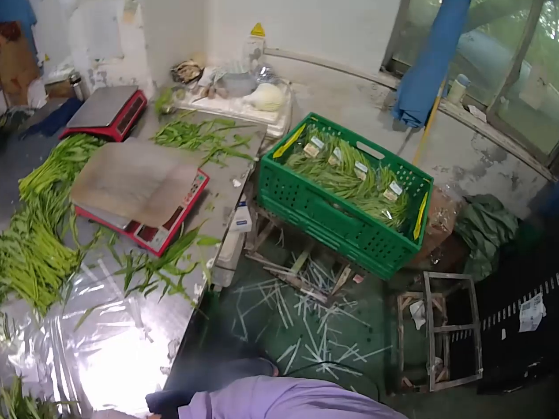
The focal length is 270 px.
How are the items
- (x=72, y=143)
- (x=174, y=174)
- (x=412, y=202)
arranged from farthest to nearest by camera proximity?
(x=412, y=202) → (x=72, y=143) → (x=174, y=174)

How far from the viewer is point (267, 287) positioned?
57.84 inches

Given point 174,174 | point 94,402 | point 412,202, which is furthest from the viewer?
point 412,202

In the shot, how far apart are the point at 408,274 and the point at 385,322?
32.5 centimetres

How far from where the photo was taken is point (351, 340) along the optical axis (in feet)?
4.467

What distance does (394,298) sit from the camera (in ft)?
4.691

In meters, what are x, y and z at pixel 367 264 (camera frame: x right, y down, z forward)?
(0.328, 0.197, 0.945)

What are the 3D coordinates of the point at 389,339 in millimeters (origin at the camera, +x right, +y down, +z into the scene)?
(670, 750, 1374)

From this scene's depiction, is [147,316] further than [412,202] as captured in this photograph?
No

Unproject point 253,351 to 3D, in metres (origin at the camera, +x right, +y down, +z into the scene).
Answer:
(-0.109, 0.704, 1.208)

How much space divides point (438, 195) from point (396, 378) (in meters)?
1.077

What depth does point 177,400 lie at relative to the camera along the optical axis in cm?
30.7

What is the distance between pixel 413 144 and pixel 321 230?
914mm

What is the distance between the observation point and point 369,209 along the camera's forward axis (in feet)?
2.838

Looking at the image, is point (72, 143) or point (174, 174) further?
point (72, 143)

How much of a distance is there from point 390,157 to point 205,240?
794 mm

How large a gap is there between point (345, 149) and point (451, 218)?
2.933 feet

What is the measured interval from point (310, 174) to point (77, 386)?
38.36 inches

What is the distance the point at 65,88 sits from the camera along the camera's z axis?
3.495ft

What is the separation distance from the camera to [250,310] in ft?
4.476

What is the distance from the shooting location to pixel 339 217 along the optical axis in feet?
2.933

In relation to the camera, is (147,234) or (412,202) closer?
(147,234)

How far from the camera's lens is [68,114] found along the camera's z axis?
95.2 cm
